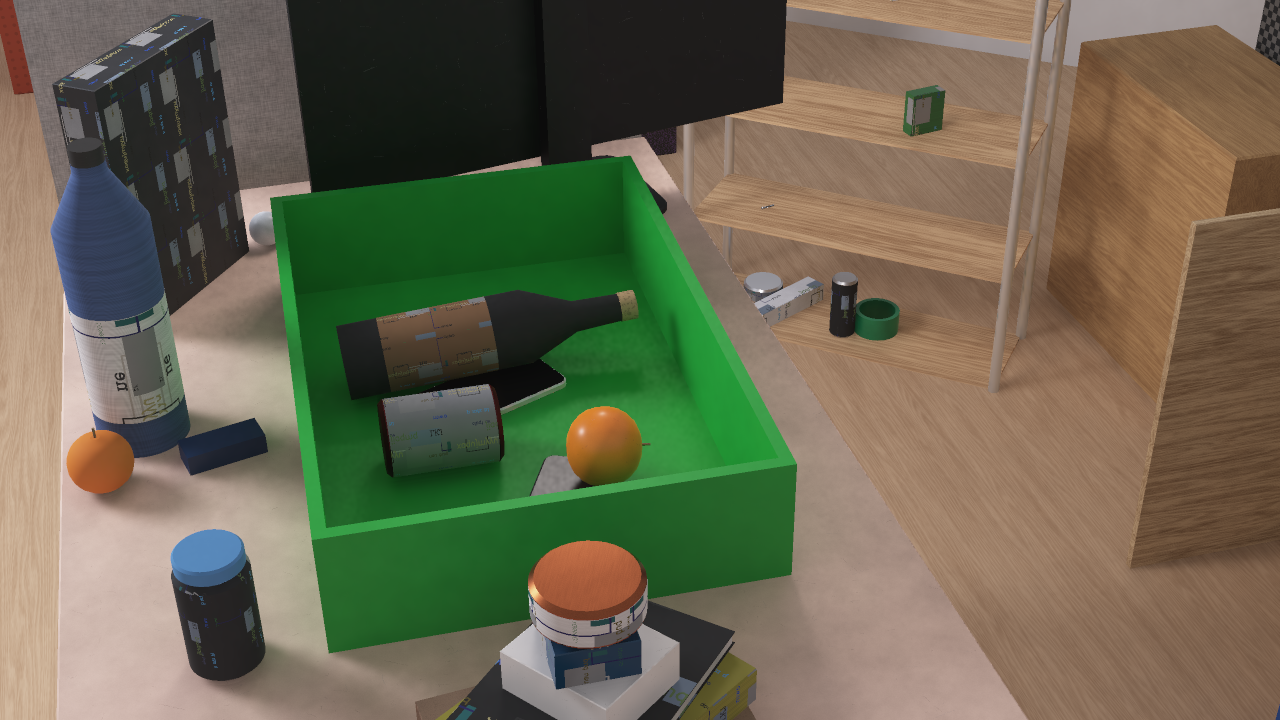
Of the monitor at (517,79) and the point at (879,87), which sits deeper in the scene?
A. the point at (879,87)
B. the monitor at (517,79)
A
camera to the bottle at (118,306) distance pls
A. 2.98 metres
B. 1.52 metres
B
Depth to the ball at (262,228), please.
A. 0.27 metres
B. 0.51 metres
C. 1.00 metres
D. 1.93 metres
D
